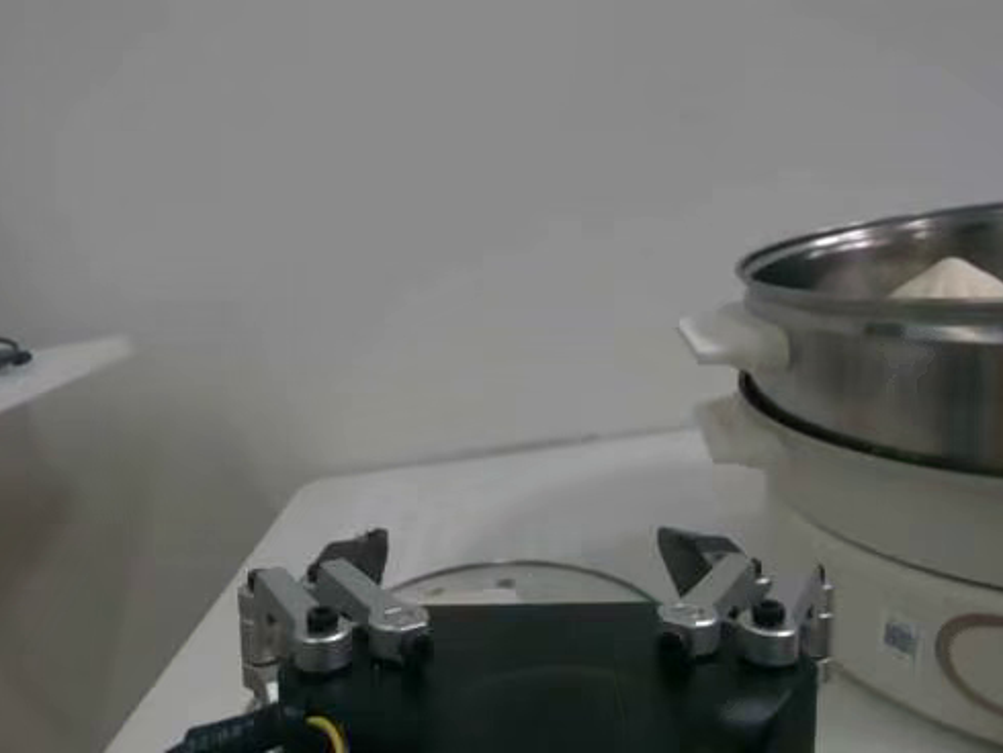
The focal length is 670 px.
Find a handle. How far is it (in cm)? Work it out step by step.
Position in the image: (731, 338)
Edge pixels: (682, 337), (785, 337)
Size in the image = 785 − 682 = 103 px
Physical size ≈ 5.4 cm
Distance from the camera = focal length × physical size / size in the image = 670 × 5.4 / 103 = 35.1 cm
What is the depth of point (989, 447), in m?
0.258
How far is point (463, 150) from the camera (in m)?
0.676
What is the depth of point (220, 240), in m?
0.718
